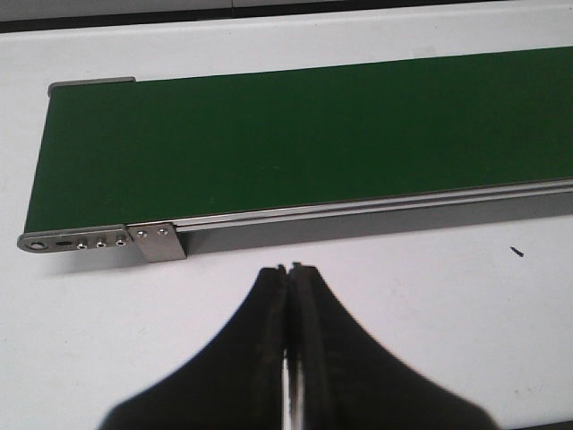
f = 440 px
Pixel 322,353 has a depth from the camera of 7.6 cm.
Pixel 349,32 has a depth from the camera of 55.5 cm.
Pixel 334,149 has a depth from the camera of 37.7 cm.
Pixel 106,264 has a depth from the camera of 39.5 cm.
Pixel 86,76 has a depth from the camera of 50.8 cm.
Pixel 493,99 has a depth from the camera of 40.7 cm.
